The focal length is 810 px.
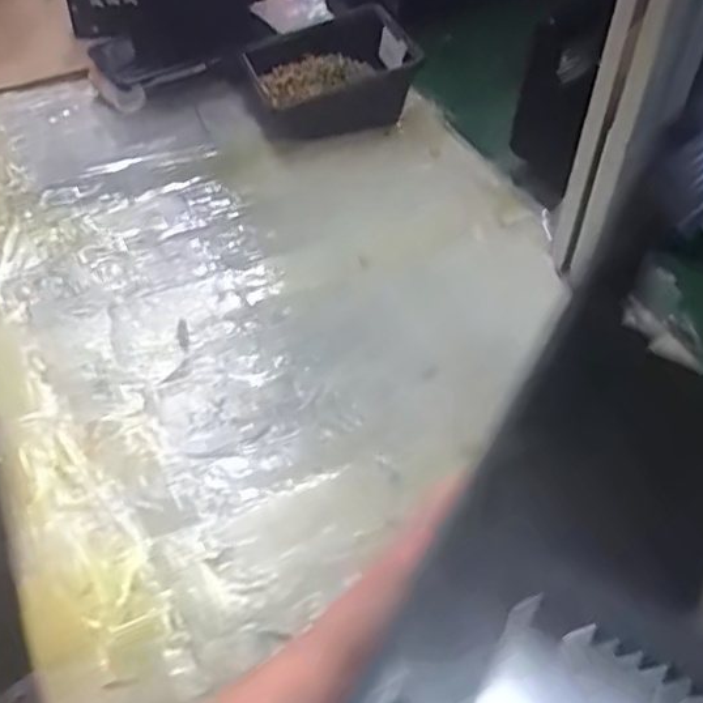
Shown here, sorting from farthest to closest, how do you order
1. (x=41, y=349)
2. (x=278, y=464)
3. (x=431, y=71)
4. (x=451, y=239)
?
(x=431, y=71), (x=451, y=239), (x=41, y=349), (x=278, y=464)

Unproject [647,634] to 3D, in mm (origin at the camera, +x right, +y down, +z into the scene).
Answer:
(72, 69, 199)

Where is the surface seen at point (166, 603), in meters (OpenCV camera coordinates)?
(-0.091, 0.124, 0.407)

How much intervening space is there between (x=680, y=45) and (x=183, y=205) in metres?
0.371

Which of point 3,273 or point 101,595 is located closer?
point 101,595

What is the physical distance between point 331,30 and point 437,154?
0.161 meters

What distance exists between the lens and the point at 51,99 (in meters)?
0.740

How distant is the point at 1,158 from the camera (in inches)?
26.69

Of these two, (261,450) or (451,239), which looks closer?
(261,450)

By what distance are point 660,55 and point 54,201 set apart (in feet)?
1.511

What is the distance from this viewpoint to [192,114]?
71.4cm

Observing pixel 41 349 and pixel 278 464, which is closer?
pixel 278 464

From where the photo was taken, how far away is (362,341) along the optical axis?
0.534m

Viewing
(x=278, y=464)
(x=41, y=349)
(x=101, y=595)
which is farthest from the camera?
(x=41, y=349)

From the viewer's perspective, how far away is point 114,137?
698 millimetres

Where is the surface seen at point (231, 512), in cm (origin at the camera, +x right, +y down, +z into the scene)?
(-6.5, 8.7, 44.4)

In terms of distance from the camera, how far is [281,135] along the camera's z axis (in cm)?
68.5

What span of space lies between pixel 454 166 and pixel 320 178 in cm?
11.1

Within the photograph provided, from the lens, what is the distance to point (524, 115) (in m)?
0.657

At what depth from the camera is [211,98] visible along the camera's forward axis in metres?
0.726

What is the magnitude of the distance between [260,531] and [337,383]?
11.2cm

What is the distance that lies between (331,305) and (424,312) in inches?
2.56

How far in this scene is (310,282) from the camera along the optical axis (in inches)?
22.40
